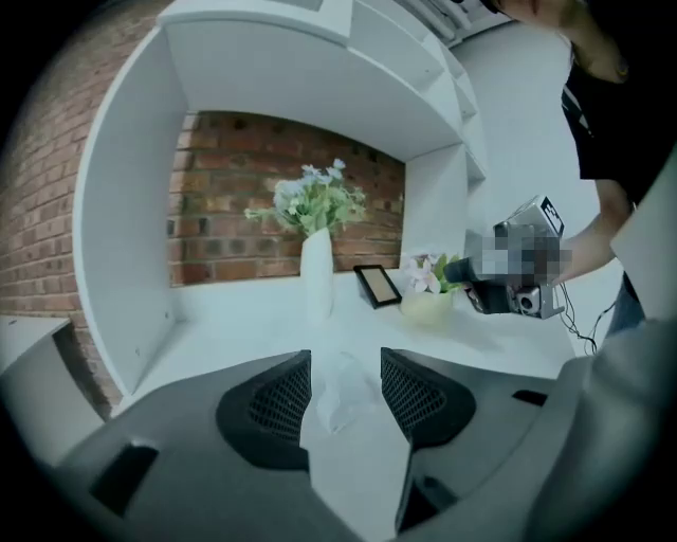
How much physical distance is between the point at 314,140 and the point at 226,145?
0.25 m

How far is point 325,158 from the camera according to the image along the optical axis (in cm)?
44.1

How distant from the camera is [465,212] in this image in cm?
36.7

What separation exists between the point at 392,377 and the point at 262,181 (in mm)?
485

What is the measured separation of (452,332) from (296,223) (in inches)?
16.03

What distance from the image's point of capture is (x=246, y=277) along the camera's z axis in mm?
399

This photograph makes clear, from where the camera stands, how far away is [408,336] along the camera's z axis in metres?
0.30

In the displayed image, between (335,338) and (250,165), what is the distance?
1.547 feet

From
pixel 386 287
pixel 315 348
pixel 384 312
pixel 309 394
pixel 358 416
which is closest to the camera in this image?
pixel 309 394

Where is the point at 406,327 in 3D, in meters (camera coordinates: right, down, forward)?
(0.141, 0.126, 0.330)

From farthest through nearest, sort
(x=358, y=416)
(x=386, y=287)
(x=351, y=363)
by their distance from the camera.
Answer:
(x=386, y=287)
(x=351, y=363)
(x=358, y=416)

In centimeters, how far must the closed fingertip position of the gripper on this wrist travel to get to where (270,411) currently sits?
7.0

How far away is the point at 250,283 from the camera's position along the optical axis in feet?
1.13

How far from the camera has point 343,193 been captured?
0.31 m

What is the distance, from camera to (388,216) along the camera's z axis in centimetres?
61.9

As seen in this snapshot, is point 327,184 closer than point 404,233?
Yes

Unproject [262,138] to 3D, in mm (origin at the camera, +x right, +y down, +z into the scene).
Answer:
(-221, -367, 338)

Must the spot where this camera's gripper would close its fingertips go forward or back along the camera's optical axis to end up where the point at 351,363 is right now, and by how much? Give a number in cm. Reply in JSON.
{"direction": "forward", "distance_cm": 11.4}

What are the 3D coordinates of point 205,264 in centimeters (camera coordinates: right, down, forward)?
(-35.2, -1.8, 33.6)

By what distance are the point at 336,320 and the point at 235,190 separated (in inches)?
16.38

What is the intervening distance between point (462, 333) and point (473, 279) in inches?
9.64

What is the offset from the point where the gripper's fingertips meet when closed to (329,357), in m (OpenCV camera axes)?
(-0.030, 0.084, 0.127)

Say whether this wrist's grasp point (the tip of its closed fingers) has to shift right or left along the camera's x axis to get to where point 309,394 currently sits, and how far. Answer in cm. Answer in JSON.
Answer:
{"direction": "left", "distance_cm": 3.1}

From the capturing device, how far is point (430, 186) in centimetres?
44.7

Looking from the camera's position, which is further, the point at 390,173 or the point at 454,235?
the point at 390,173

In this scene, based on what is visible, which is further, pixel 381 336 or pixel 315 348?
pixel 381 336

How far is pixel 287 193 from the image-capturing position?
26.1 cm
